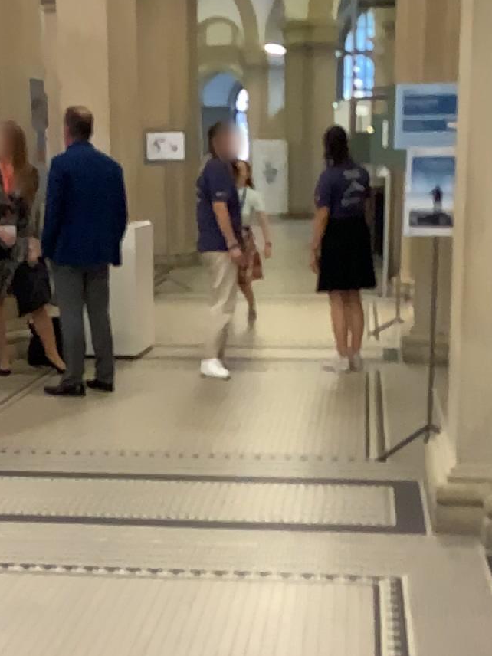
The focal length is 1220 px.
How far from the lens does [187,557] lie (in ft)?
14.8

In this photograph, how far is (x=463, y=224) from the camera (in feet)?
16.0

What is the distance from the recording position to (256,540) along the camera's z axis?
4.70m

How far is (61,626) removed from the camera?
12.5 ft

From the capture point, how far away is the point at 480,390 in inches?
190

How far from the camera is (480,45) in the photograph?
469cm
